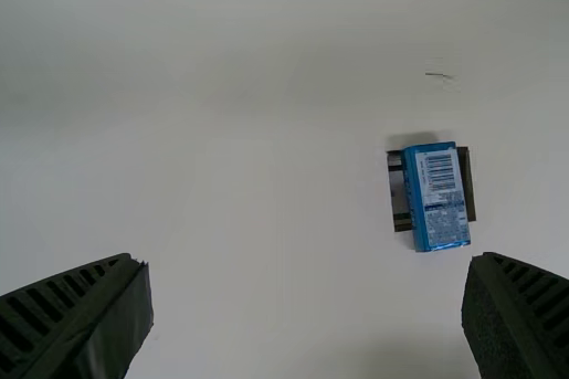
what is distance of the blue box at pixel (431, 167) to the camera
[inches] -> about 12.1 in
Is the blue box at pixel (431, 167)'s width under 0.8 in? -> no
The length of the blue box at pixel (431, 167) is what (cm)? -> about 7.4 cm
